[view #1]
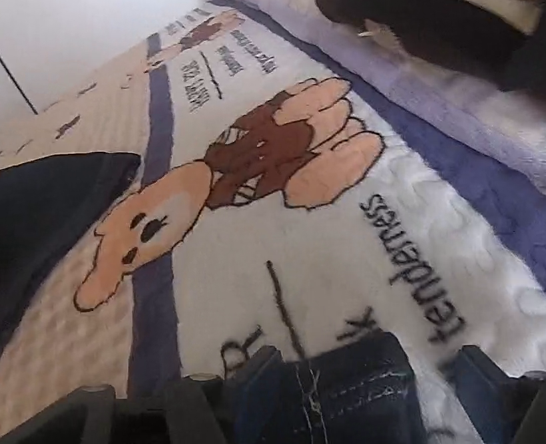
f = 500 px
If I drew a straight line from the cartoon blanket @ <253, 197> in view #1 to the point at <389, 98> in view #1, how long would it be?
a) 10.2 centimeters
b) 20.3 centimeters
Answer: a
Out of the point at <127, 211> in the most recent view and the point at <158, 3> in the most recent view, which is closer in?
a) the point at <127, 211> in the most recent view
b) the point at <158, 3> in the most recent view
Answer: a
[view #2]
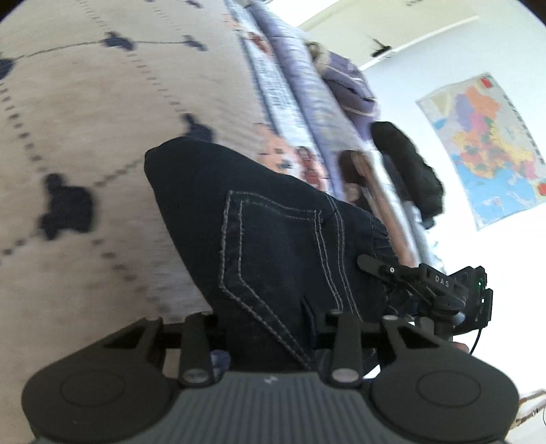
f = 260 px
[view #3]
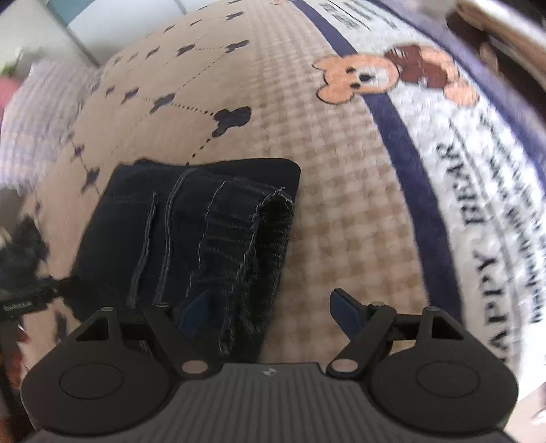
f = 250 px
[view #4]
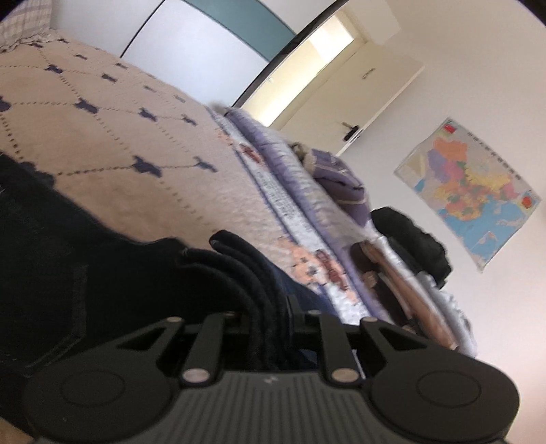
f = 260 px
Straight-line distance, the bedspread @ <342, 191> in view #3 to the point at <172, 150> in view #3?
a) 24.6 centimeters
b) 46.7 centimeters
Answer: a
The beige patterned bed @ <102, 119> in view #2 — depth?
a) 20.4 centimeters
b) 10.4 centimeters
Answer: a
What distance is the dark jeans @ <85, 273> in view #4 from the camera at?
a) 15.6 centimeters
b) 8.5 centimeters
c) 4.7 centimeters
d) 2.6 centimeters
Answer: a
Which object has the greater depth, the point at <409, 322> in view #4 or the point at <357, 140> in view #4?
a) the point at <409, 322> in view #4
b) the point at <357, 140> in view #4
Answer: b
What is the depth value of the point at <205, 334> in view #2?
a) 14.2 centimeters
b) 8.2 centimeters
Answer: b
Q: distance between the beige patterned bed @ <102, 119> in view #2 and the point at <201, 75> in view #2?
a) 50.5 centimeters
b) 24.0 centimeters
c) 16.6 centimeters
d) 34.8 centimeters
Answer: b
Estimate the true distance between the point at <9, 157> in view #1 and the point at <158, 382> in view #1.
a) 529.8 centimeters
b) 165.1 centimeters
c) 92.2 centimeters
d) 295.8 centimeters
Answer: c
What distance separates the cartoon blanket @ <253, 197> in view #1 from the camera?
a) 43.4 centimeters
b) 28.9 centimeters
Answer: b
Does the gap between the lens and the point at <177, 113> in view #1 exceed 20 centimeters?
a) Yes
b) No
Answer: a
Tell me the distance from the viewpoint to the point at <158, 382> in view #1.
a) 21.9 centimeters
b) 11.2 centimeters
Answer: a
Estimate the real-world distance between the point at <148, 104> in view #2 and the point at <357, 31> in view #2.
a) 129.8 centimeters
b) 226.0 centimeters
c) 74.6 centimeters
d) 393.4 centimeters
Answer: b
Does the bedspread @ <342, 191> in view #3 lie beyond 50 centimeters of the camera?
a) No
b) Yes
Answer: a
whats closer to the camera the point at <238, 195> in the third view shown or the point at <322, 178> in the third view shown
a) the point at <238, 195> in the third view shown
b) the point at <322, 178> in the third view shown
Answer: a
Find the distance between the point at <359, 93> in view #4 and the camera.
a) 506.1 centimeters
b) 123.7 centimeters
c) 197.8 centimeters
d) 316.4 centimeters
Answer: c
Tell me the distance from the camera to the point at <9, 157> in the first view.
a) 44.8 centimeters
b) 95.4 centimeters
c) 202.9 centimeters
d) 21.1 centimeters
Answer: b
